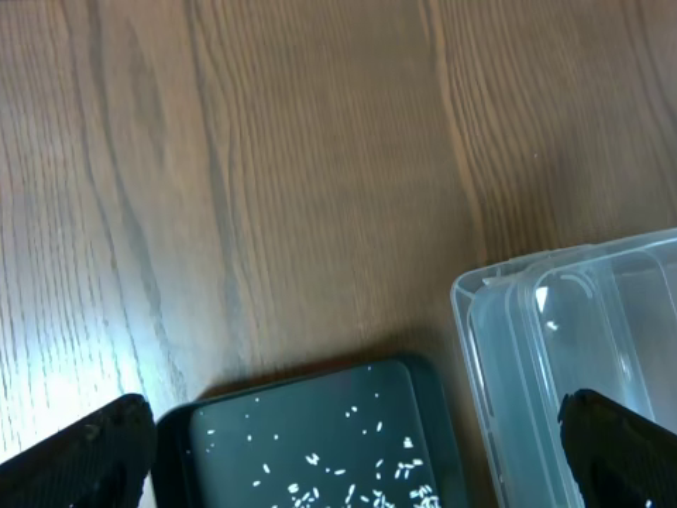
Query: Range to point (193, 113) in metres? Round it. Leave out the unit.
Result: 0.35
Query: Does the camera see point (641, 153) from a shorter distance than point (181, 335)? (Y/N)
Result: N
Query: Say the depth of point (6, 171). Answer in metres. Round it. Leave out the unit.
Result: 0.32
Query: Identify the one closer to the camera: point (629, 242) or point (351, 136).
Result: point (629, 242)
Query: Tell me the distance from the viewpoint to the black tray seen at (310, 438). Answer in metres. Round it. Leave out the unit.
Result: 0.32
